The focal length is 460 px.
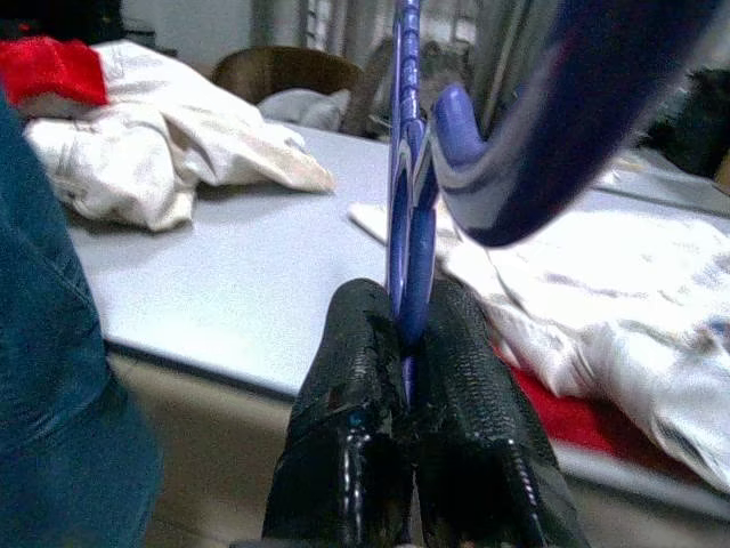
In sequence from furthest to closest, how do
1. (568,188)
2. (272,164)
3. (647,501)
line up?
1. (272,164)
2. (647,501)
3. (568,188)

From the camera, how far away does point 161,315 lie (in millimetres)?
324

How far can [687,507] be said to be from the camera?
0.25 meters

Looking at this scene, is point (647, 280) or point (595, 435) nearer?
point (595, 435)

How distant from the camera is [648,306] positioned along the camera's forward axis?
34.0 cm

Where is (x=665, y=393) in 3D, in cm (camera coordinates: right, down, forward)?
(16.6, 6.7, 24.8)

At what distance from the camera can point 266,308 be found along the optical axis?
350 mm

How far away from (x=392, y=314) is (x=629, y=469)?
25.9cm

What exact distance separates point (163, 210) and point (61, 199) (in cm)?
8.1

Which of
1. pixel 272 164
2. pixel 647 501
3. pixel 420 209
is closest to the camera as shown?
pixel 420 209

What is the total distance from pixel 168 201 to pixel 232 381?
22.8cm

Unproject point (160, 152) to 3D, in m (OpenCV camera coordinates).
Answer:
(-0.196, -0.115, 0.444)

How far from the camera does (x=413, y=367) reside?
0.246 ft

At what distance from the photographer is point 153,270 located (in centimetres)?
37.1

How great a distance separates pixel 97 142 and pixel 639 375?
44.8cm

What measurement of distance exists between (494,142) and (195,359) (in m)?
0.28

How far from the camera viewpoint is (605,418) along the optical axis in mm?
281

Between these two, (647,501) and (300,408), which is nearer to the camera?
(300,408)

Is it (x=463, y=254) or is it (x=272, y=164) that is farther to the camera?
(x=272, y=164)

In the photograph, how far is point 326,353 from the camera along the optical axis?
0.07 m

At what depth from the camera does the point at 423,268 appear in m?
0.08

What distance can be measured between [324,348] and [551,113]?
0.144 feet

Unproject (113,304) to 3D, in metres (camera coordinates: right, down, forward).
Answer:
(-0.178, 0.024, 0.327)
